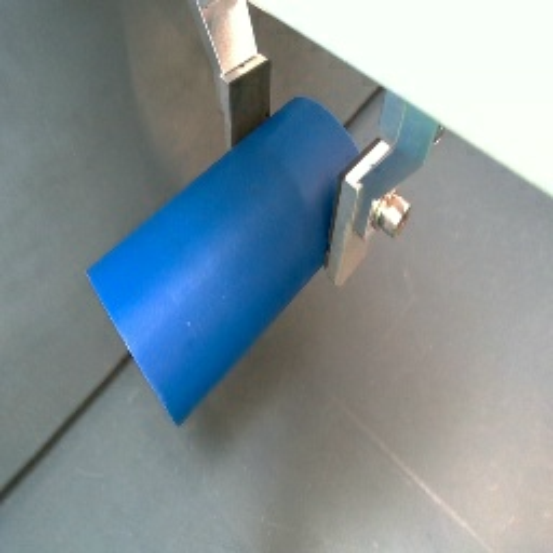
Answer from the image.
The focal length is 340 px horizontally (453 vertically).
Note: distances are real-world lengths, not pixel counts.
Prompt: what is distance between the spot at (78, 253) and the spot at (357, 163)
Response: 5.2 inches

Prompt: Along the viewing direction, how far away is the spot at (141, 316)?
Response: 4.6 inches

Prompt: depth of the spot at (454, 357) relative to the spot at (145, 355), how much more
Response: 2.4 inches

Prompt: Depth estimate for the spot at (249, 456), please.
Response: 6.3 inches

